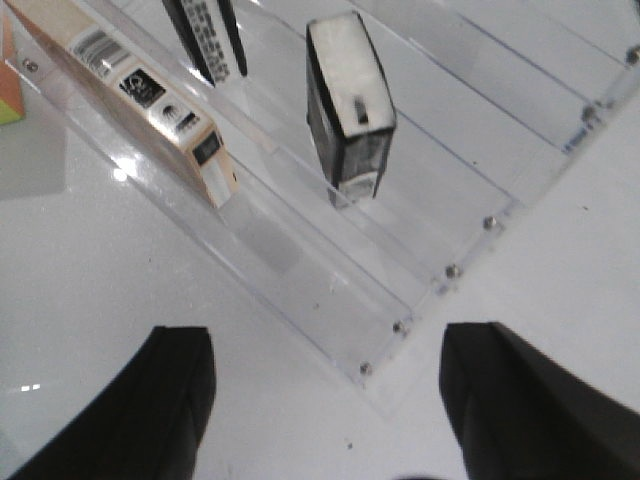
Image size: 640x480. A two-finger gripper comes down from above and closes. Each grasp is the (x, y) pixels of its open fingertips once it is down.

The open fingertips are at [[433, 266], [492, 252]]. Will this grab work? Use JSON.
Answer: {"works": false, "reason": "finger_hits_object"}

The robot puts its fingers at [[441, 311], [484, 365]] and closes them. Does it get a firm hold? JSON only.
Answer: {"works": false, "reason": "finger_hits_object"}

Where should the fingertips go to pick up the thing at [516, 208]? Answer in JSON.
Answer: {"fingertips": [[441, 238], [490, 277]]}

